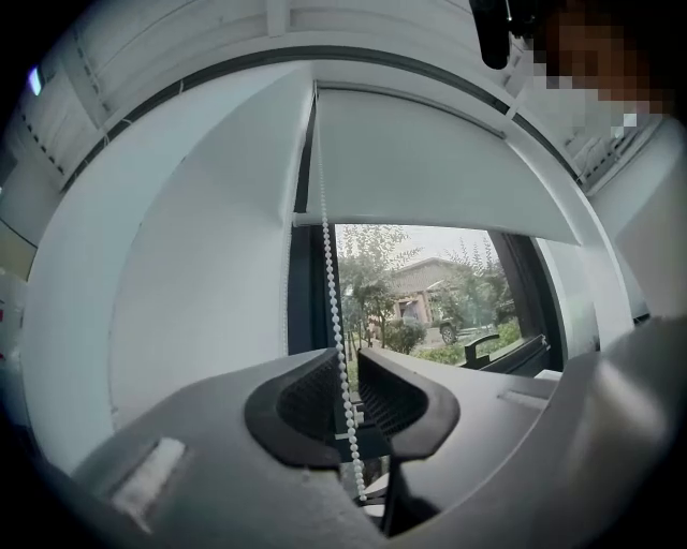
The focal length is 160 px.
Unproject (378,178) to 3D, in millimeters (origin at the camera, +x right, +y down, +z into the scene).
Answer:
(69, -193, 300)

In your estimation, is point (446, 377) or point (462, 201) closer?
point (446, 377)

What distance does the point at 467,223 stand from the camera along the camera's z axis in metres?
0.288

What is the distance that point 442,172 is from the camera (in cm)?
33.3

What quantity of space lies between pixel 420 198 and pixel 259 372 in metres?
0.361

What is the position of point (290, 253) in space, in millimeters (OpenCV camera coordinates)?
(-95, -34, 274)

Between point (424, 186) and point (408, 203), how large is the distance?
0.078 metres

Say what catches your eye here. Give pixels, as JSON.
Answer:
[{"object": "window", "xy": [429, 295]}]

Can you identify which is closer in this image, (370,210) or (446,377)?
(446,377)

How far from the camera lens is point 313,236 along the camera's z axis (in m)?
0.313

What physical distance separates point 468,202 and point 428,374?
0.414m

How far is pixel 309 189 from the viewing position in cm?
28.2

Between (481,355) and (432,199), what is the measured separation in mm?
388

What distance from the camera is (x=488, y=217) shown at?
11.99 inches

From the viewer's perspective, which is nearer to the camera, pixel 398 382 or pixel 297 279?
pixel 398 382

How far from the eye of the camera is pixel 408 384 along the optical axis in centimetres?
6.1

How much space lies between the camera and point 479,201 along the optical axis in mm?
317

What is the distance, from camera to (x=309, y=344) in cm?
22.7
